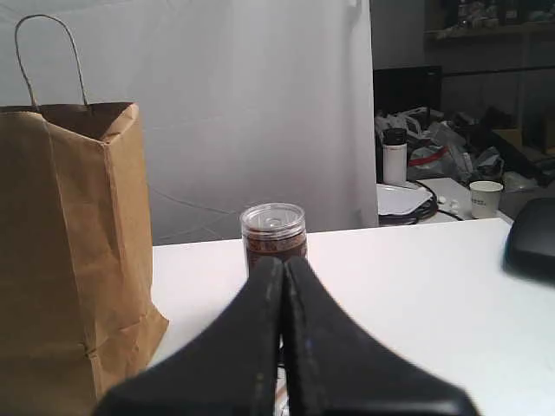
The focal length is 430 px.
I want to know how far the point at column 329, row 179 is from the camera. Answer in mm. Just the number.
1008
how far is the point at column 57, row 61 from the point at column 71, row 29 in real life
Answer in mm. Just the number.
73
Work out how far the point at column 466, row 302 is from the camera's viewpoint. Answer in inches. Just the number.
20.7
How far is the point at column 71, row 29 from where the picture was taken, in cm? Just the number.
89.7
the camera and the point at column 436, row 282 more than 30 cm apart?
yes
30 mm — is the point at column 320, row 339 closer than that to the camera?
no
